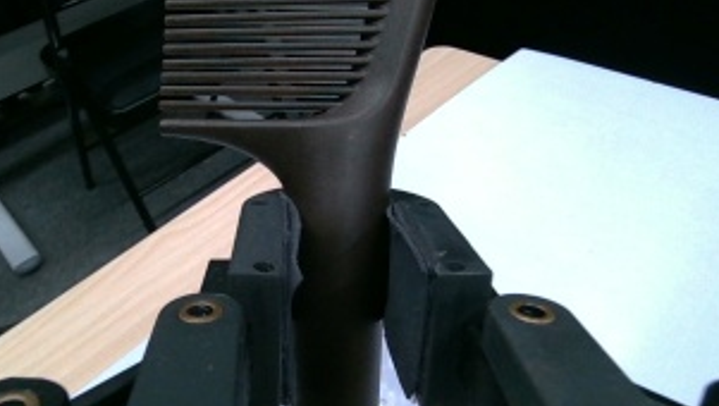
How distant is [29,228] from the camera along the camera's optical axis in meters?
1.336

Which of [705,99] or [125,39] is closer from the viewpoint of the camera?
[705,99]

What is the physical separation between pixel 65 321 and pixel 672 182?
44.4 cm

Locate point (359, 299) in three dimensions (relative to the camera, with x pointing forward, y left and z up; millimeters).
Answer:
(100, 0, -19)

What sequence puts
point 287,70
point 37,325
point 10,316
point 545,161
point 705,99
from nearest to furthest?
1. point 287,70
2. point 37,325
3. point 545,161
4. point 705,99
5. point 10,316

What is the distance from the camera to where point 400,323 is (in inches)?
3.66

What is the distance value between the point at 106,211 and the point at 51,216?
6.39 inches

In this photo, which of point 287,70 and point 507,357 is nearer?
point 507,357

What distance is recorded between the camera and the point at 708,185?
395mm

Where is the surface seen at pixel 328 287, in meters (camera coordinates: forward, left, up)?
(0.098, 0.006, -0.016)

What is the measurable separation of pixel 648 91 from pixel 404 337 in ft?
1.560

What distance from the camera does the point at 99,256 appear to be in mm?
1256

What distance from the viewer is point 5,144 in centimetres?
162.9

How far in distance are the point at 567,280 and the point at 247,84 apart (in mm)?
289

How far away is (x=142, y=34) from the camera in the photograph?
1187 millimetres

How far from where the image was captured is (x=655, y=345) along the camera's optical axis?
0.300 metres

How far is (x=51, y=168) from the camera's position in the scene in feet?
5.012

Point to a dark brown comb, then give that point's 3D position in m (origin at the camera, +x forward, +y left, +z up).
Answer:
(338, 187), at (0.096, 0.004, 0.003)
